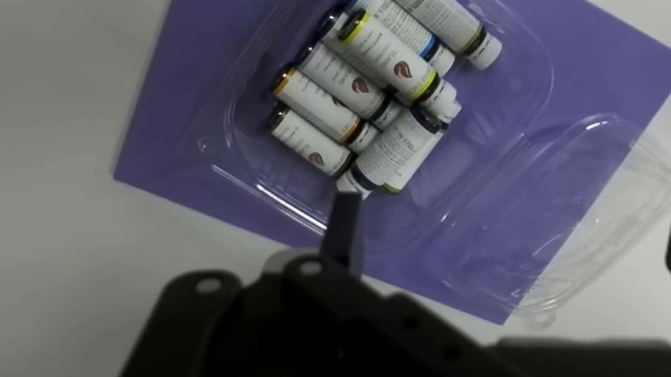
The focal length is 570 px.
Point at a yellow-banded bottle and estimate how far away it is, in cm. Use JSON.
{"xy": [389, 58], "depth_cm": 33.6}
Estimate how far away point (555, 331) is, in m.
0.500
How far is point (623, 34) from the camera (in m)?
0.388
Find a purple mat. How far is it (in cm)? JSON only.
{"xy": [604, 46], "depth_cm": 39.1}
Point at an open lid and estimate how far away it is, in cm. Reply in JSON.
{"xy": [628, 203], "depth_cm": 44.9}
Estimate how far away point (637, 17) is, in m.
0.383
